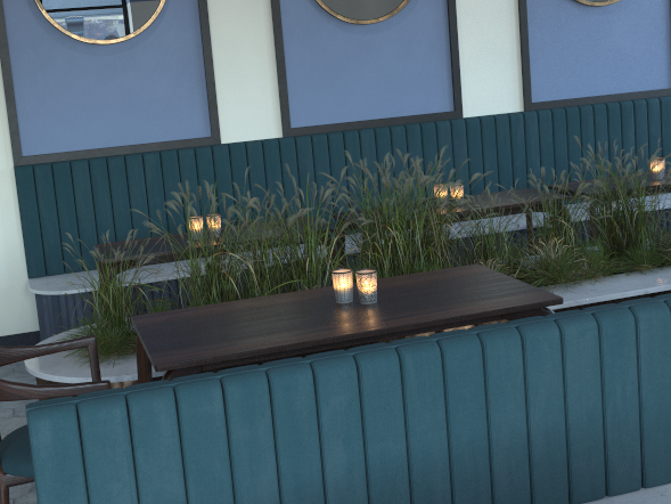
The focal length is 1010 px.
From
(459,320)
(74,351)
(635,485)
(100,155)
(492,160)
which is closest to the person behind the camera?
(635,485)

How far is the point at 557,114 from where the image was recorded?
7173 mm

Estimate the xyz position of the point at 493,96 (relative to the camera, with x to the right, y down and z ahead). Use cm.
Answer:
(111, -110, 708)

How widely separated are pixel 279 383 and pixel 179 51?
4.37 meters

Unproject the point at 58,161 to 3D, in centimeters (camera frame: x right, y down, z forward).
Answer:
(-172, -56, 623)

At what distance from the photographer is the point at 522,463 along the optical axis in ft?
8.60

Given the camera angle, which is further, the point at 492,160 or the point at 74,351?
the point at 492,160

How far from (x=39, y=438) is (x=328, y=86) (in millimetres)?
4764

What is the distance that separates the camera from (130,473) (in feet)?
7.58

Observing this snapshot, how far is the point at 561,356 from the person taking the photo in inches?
103

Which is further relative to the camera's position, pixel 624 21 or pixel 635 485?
pixel 624 21

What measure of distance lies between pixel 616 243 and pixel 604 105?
2.28 meters

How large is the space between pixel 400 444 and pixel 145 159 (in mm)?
4207

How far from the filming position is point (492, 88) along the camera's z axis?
7.07m

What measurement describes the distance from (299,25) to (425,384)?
4487 mm

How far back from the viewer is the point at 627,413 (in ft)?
8.84

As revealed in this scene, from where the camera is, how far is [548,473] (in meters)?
2.65

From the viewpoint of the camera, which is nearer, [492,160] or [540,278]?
[540,278]

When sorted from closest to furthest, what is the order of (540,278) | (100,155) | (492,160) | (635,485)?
(635,485), (540,278), (100,155), (492,160)

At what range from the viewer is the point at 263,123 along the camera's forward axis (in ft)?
21.7

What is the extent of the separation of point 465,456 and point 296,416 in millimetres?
462

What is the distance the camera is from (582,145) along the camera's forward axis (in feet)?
23.9

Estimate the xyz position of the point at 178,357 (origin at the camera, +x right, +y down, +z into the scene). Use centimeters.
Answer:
(-50, 34, 325)
